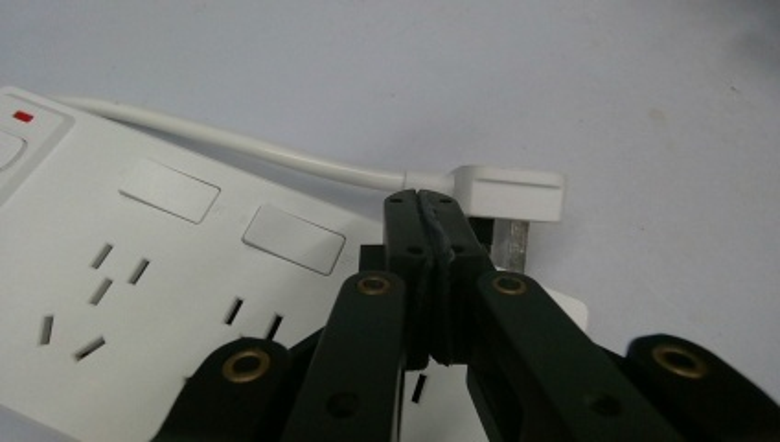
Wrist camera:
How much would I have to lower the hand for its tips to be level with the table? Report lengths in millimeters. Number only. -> 35
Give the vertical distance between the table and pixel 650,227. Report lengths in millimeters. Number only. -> 0
